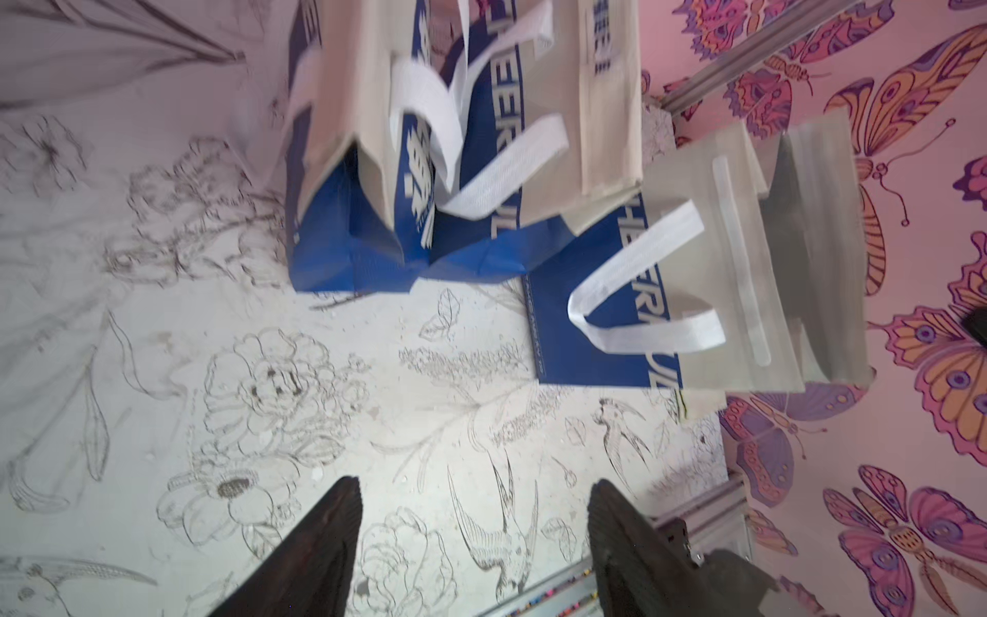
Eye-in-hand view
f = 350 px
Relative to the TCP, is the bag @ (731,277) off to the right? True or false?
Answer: true
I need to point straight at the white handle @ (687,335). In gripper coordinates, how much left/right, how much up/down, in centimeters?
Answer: right 17.5 centimeters; down 6.4 centimeters
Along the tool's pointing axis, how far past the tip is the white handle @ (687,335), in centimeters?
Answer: 18.3 centimeters
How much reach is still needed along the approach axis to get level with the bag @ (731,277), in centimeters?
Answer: 19.1 centimeters
